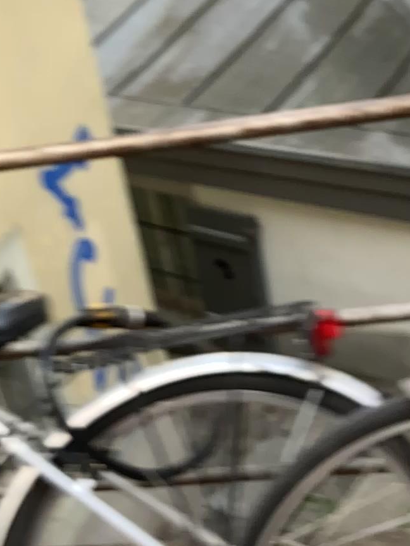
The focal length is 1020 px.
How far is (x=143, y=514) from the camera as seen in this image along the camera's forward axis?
164 cm

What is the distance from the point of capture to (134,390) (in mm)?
1503

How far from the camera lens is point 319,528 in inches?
79.3

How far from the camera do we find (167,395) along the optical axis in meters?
1.50

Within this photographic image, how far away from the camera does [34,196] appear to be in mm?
3760

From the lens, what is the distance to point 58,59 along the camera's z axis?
4.00 metres

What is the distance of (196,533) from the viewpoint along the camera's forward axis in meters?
1.68
